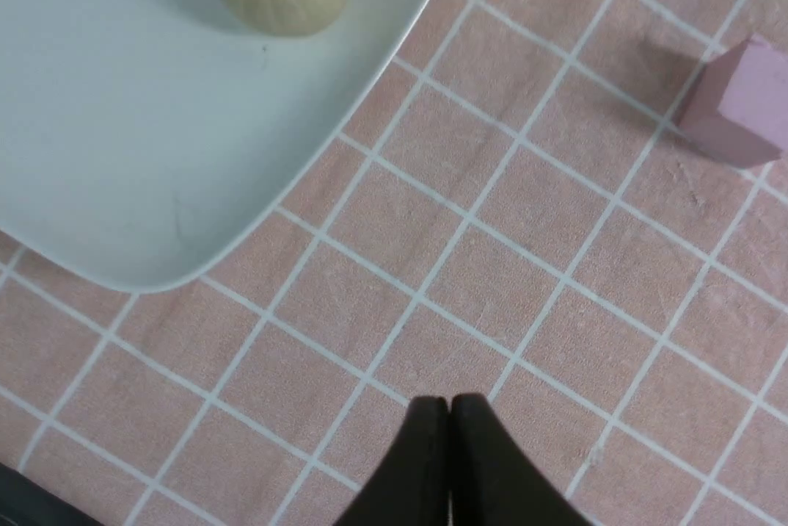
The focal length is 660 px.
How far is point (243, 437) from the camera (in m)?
0.276
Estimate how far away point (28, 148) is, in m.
0.271
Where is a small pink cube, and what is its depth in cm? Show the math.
Pixel: (749, 99)
Opposite edges: (719, 160), (779, 51)
Size in the image = sqrt((779 - 719)^2 + (160 - 51)^2) = 124 px
True size ≈ 4.8 cm
Distance = focal length * true size / size in the image = 660 * 4.8 / 124 = 25.5 cm
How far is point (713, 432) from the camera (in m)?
0.284
